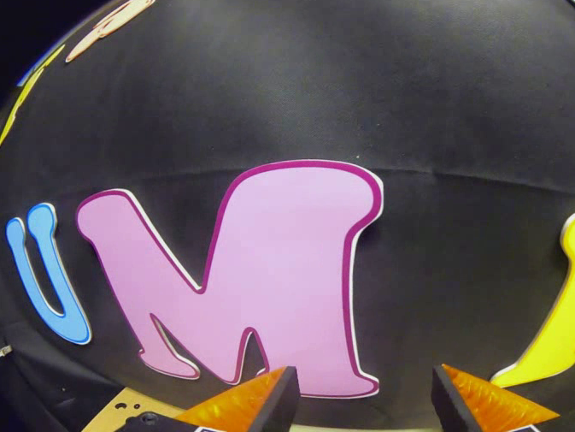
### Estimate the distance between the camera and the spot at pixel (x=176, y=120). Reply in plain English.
It's about 0.221m away.

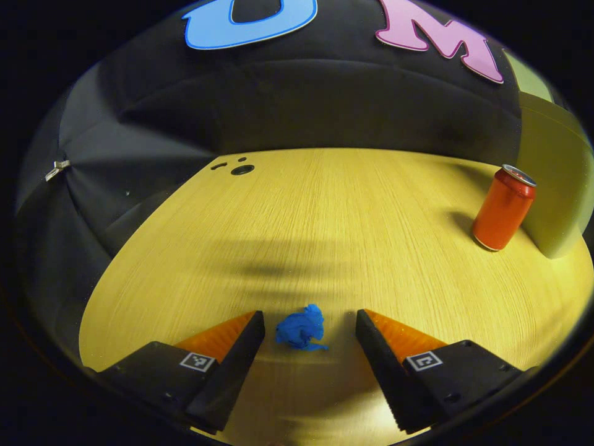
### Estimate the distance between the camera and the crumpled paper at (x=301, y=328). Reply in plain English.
It's about 0.127m away.

